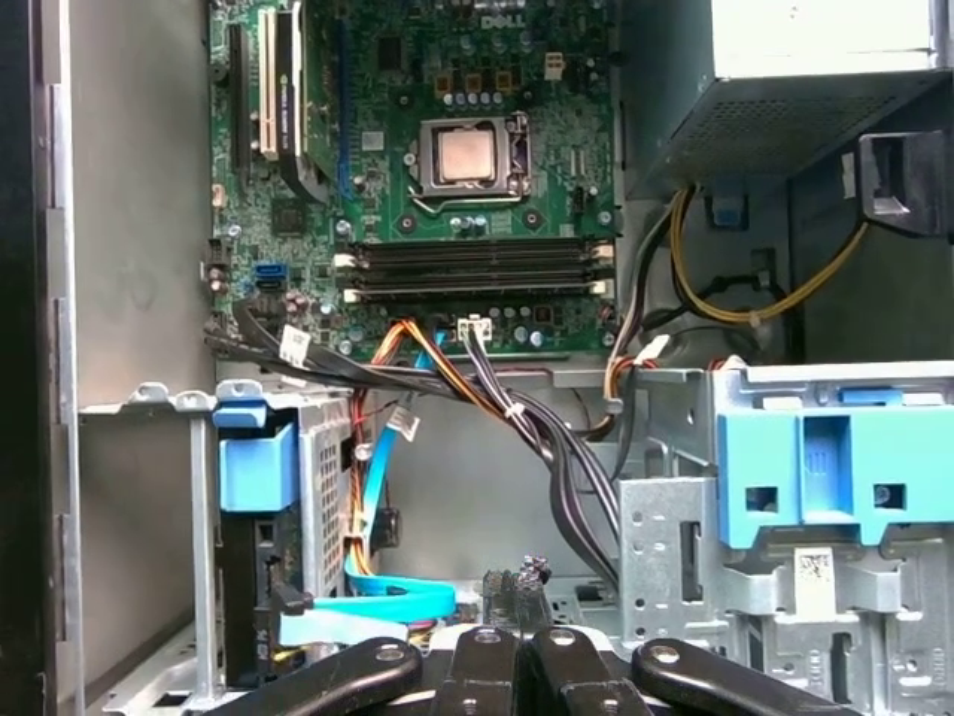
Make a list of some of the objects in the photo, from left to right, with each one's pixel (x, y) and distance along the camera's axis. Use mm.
- blue plastic drive bracket: [257, 475]; 215 mm
- orange wire: [388, 348]; 315 mm
- blue flat cable: [406, 600]; 186 mm
- green expansion card: [446, 164]; 351 mm
- yellow cable: [449, 372]; 302 mm
- silver computer processor: [456, 158]; 351 mm
- yellow cable: [611, 373]; 333 mm
- yellow cable: [816, 282]; 288 mm
- blue plastic drive bracket: [872, 463]; 196 mm

